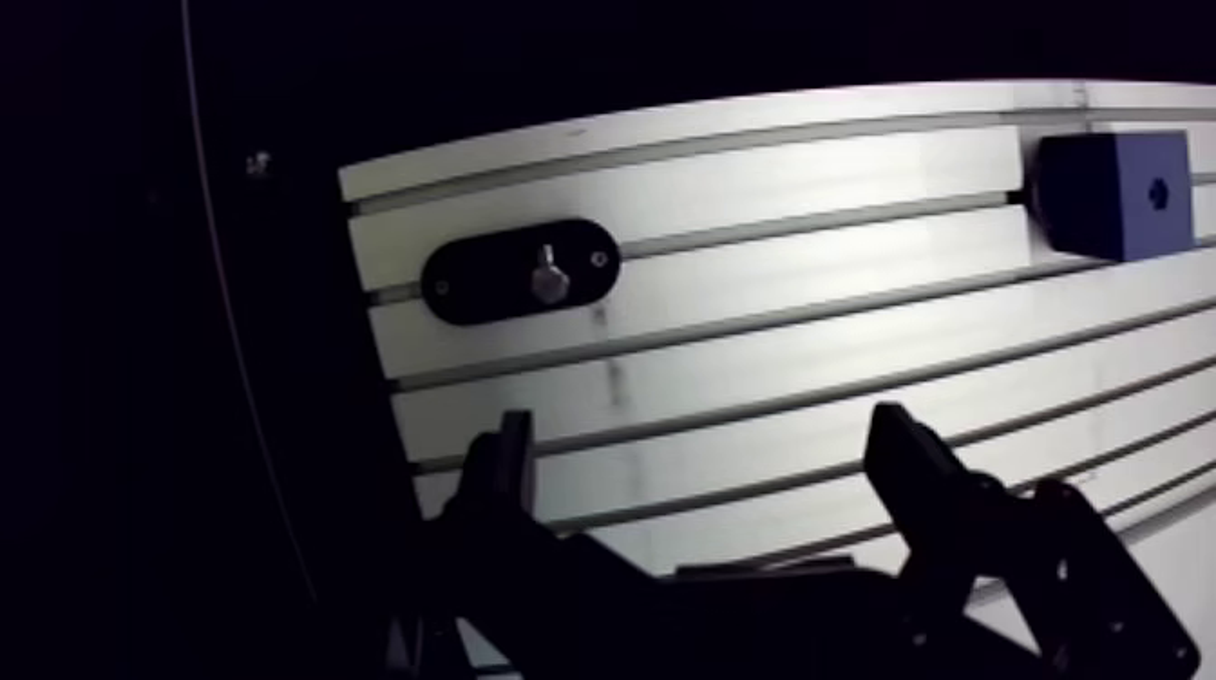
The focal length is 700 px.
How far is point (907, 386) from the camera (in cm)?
38.8
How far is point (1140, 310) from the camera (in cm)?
38.3
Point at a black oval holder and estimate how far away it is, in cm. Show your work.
Location: (522, 272)
Edge pixels: (420, 291), (619, 253)
Span in the image = √((619 − 420)² + (291 − 253)²) = 203 px
Physical span ≈ 10.5 cm
Distance from the camera = focal length × physical span ÷ span in the image = 700 × 10.5 ÷ 203 = 36.2 cm
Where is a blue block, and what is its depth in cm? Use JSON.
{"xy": [1113, 194], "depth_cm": 30.1}
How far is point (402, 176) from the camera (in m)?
0.353
